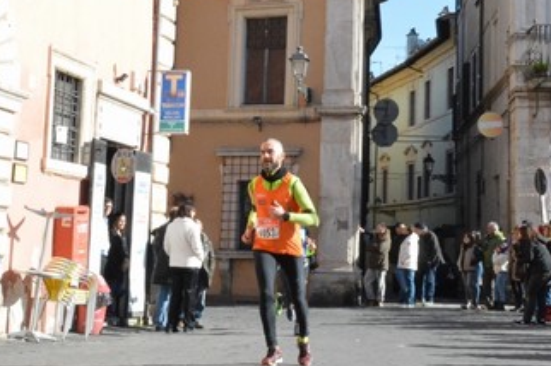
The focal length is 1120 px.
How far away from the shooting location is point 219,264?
26723 millimetres

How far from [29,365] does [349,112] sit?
17164mm

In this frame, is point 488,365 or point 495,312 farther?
point 495,312

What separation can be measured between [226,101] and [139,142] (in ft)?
35.0

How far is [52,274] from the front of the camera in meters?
12.7

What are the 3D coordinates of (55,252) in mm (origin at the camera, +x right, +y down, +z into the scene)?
(-2702, 849, 13778)

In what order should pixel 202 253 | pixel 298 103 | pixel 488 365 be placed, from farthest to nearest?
1. pixel 298 103
2. pixel 202 253
3. pixel 488 365

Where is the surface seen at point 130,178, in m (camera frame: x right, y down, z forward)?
(-2.03, -0.06, 15.69)

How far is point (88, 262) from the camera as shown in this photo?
46.7 feet

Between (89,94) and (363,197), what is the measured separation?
18.1m

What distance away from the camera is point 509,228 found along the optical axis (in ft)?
90.3

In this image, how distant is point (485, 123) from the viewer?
2693cm

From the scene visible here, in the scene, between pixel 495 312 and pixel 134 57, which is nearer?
pixel 134 57

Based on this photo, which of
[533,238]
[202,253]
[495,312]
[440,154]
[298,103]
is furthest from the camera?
[440,154]

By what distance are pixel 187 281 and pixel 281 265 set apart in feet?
17.8

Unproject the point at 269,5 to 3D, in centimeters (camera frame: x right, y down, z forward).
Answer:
(-15, -437, 2738)

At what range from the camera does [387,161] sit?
177ft

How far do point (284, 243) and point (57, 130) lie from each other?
579 centimetres

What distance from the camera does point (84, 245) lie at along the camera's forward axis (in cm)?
1392

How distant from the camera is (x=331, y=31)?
26634mm

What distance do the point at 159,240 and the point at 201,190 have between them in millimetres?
11642

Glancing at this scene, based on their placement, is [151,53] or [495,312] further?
[495,312]

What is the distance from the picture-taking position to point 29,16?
13.4 m
